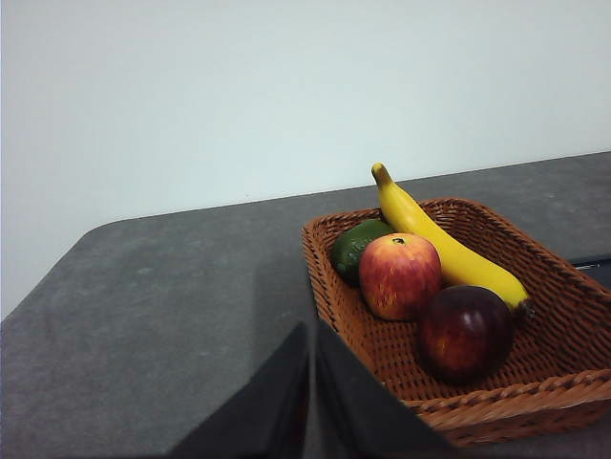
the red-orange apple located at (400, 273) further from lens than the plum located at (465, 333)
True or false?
true
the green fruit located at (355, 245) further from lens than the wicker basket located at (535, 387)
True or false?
true
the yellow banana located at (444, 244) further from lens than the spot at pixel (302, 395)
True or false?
true
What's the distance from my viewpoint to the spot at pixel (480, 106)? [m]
about 0.737 m
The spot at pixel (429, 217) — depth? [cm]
about 44.1 cm
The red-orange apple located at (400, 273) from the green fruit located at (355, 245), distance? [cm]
about 7.8 cm
